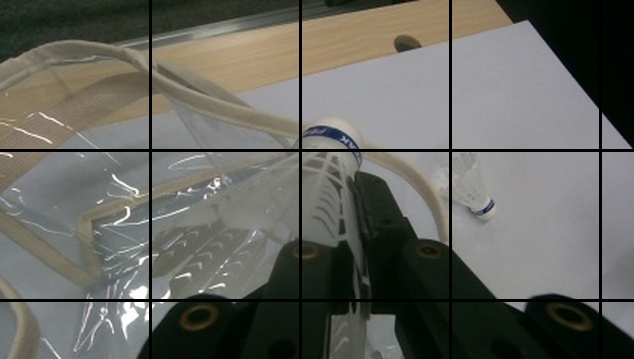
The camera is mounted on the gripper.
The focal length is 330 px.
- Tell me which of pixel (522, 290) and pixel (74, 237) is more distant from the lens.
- pixel (522, 290)
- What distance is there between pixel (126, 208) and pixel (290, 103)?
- 20.6 centimetres
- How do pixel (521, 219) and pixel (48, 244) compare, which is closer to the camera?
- pixel (48, 244)
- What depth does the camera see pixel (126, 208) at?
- 29.8 centimetres
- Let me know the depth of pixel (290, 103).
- 38.6 centimetres
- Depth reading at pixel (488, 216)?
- 37.2 centimetres
